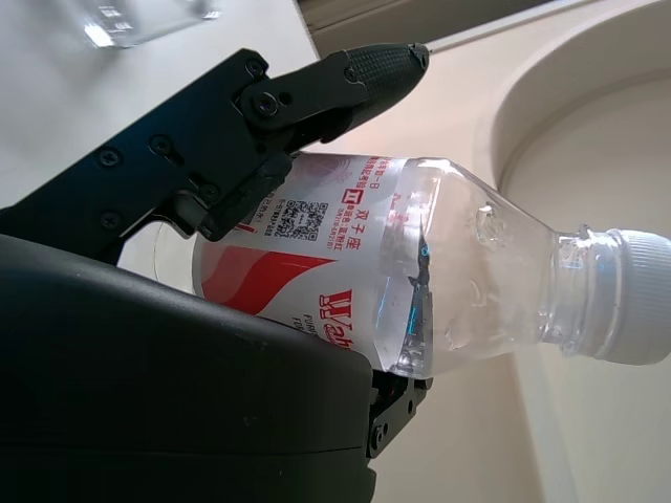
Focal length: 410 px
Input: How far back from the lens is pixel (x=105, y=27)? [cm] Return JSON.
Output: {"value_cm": 29.5}
